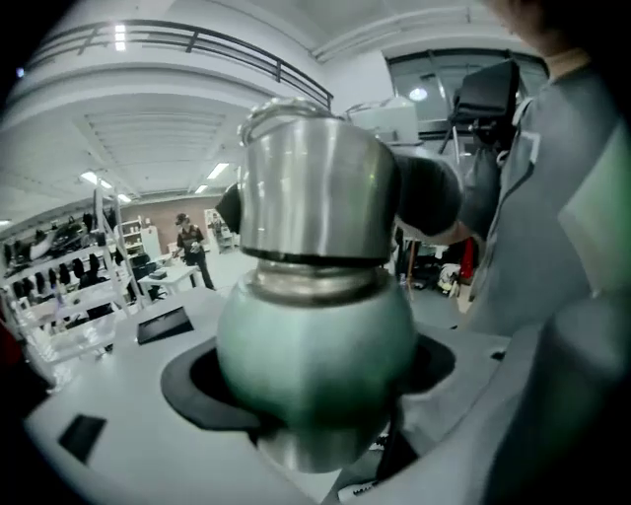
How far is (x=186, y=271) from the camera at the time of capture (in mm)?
1844

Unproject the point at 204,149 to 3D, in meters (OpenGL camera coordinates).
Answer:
(-2.158, 1.968, -2.224)

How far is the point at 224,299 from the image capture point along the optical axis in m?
0.766

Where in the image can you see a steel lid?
(314, 187)

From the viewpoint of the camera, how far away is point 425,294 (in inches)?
77.98

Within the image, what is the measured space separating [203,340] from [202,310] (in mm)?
245

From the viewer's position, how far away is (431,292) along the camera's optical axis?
200.6 cm

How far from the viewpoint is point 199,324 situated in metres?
0.549

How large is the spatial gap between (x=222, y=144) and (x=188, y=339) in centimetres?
323.3

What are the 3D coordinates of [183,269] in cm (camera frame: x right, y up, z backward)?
(-206.3, -33.6, -191.5)

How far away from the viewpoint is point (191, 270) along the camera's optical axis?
1.914m

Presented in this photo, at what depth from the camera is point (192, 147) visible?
6.565ft

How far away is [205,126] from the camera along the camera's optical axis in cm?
155.2

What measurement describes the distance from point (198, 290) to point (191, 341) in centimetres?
50.4
